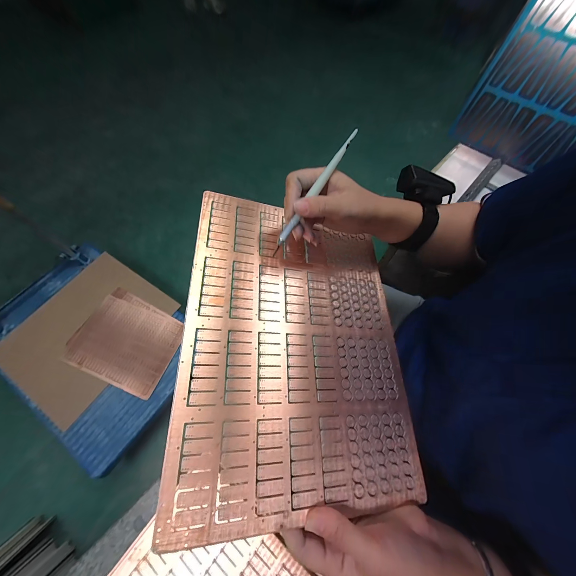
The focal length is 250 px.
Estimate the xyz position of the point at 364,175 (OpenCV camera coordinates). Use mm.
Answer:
(510, -749, 1692)

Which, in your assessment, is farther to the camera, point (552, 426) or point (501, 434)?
point (501, 434)

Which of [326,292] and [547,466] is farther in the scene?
[326,292]

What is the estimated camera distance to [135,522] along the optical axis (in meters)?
0.351

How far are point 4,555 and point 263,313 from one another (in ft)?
3.222

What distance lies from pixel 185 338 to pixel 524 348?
0.955 feet

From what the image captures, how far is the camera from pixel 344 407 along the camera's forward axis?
0.259 m

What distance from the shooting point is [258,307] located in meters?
0.273

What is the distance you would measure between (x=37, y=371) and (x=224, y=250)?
2.898 feet

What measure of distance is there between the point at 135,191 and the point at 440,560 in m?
1.818

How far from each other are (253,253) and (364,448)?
235mm

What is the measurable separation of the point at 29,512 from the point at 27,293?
66.9 cm

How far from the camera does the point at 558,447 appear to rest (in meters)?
0.172

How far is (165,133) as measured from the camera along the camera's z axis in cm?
137.6

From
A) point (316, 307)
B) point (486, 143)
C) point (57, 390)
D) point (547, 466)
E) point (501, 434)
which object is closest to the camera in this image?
point (547, 466)

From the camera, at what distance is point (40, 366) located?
77.3 centimetres

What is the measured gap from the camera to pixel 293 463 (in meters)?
0.223

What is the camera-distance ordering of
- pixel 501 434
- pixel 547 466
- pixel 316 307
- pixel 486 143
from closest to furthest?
pixel 547 466, pixel 501 434, pixel 316 307, pixel 486 143

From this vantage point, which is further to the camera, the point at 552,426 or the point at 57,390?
the point at 57,390

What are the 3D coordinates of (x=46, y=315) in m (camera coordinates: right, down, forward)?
(-0.803, 0.093, 0.844)

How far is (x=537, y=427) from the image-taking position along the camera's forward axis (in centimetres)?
18.6

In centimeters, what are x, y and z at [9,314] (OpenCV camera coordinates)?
(-93.6, 8.9, 85.2)

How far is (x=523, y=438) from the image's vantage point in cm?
19.2
